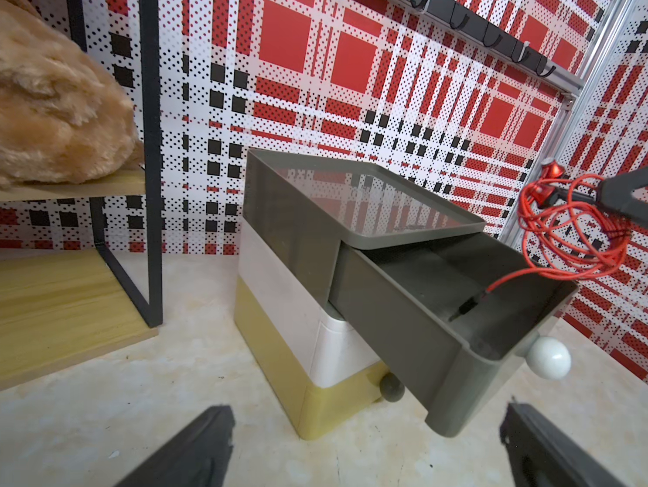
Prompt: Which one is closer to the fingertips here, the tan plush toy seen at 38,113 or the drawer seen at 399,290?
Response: The drawer.

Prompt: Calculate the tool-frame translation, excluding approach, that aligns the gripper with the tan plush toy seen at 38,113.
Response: Left: 20.0 cm; up: 7.8 cm.

